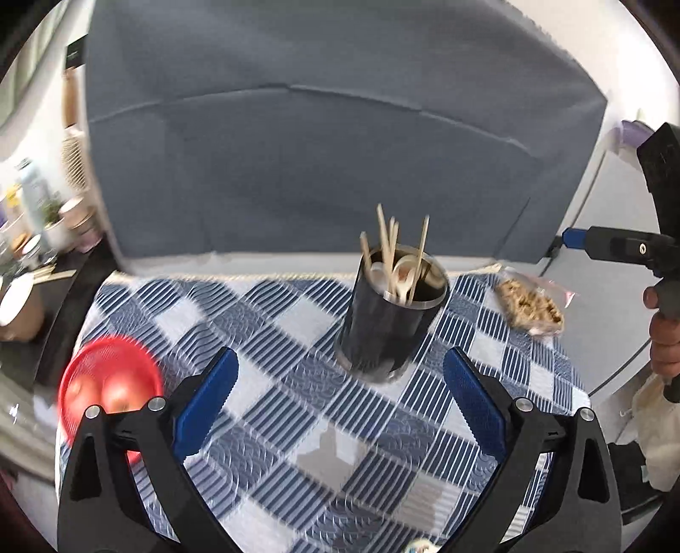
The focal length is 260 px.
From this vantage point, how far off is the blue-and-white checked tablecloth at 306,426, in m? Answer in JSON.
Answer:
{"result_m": 0.288}
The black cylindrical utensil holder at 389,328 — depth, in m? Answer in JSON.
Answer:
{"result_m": 0.269}
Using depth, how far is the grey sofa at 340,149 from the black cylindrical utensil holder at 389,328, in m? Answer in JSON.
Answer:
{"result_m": 0.282}
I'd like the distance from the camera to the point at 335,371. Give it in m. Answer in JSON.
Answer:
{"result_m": 0.353}
